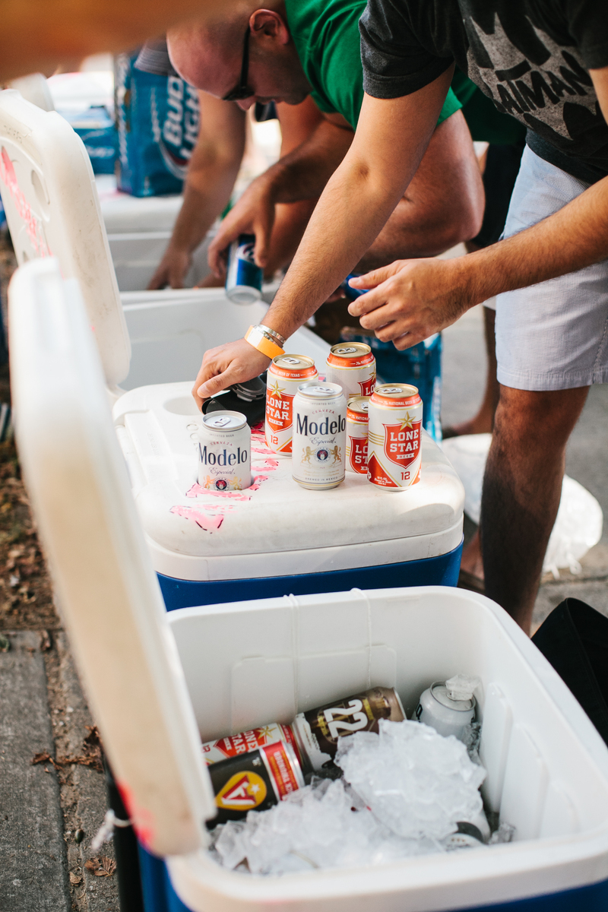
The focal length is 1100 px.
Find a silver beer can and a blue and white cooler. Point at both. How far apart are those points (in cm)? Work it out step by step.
Silver beer can: pixel (319, 435), depth: about 121.1 cm
Blue and white cooler: pixel (278, 517), depth: about 119.2 cm
Offset in the image plane: about 9.9 cm
Depth offset = 121.1 - 119.2 = 1.9 cm
Distance = sqrt(offset in the image plane^2 + depth offset^2) = sqrt(9.9^2 + 1.9^2) = 10.1 cm
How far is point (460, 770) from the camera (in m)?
1.12
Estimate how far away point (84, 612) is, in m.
0.80
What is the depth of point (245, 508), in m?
1.20
